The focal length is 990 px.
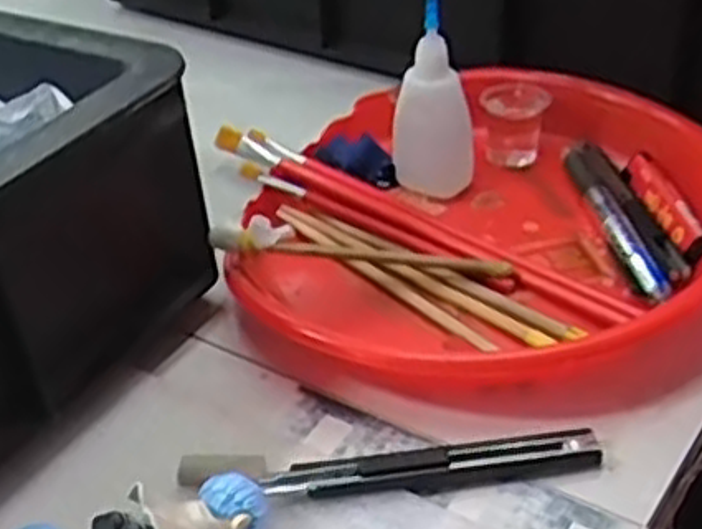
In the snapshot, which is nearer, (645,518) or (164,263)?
(645,518)

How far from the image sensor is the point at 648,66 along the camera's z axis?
0.589m

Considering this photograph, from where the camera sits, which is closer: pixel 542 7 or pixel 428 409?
pixel 428 409

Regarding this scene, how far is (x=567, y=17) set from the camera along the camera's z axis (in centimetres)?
58.9

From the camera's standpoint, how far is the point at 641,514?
37.3 cm

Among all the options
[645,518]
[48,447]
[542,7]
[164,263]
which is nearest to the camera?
[645,518]

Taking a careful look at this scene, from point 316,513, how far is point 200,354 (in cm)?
11.7

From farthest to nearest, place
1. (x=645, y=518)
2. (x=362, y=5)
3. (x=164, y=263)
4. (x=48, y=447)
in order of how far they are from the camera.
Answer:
1. (x=362, y=5)
2. (x=164, y=263)
3. (x=48, y=447)
4. (x=645, y=518)

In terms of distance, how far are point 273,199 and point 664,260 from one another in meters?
0.202

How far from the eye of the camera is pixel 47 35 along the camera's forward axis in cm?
45.3

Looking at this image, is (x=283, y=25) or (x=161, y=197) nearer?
(x=161, y=197)

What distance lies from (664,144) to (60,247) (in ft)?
1.040

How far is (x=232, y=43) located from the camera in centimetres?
72.7

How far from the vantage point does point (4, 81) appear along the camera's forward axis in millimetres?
479

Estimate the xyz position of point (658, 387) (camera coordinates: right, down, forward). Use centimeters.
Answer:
(13.0, 5.2, 42.4)

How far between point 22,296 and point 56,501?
86mm

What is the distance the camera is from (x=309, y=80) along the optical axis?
2.278 ft

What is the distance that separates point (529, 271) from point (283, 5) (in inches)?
12.09

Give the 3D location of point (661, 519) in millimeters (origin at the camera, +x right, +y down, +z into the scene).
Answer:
(122, 100, 389)

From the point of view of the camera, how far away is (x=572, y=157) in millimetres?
560

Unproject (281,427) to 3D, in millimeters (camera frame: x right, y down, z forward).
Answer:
(-30, 70, 419)

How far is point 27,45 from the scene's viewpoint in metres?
0.458

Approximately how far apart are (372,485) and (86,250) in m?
0.153
